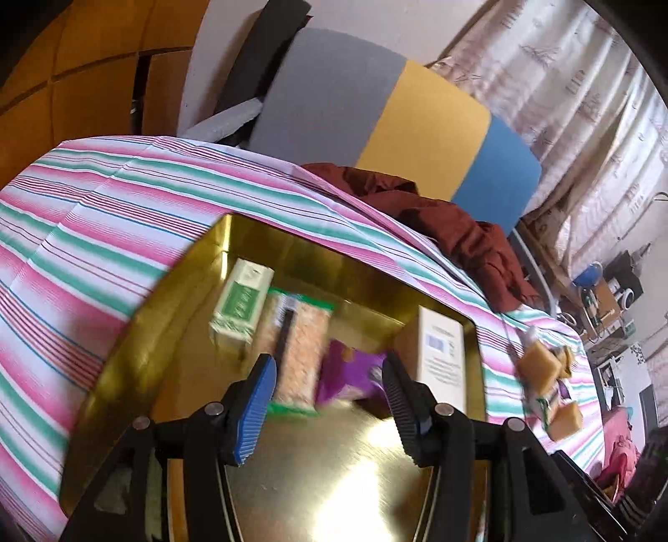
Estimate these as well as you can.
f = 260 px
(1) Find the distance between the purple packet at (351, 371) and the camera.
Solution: In this image, the depth of the purple packet at (351, 371) is roughly 18.3 cm.
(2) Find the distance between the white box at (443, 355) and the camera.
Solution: In this image, the depth of the white box at (443, 355) is roughly 19.2 cm.
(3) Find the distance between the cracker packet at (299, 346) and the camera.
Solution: In this image, the depth of the cracker packet at (299, 346) is roughly 19.0 cm.
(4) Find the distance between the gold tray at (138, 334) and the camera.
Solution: In this image, the depth of the gold tray at (138, 334) is roughly 13.0 cm.
